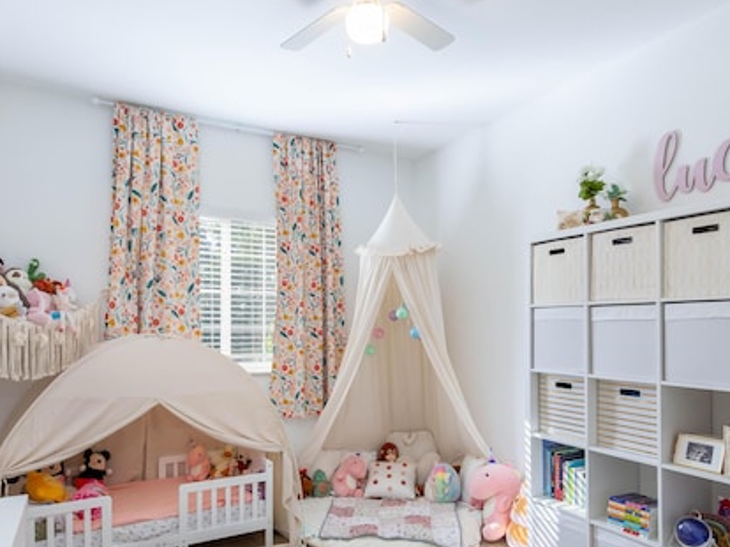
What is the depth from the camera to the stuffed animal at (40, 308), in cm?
312.5
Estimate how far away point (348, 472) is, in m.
4.082
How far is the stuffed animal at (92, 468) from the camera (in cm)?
339.1
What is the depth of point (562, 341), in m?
2.941
